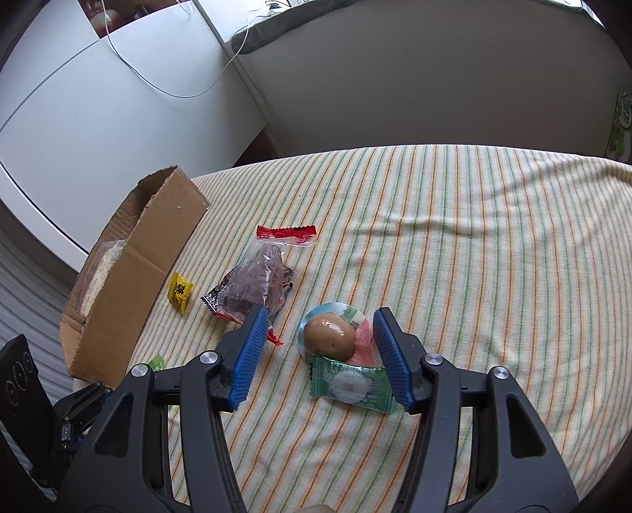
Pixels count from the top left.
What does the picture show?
A gripper with blue-padded fingers reaches over a striped cloth holding several small wrapped items, a brown egg-shaped item and an open box.
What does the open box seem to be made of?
Brown cardboard.
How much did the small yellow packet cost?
Can't tell from the photo.
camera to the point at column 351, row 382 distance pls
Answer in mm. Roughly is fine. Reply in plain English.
The range from the camera to the point at column 351, row 382 is 104 mm.
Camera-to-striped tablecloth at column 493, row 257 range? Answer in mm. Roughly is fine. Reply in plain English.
By my estimate, the striped tablecloth at column 493, row 257 is 116 mm from the camera.
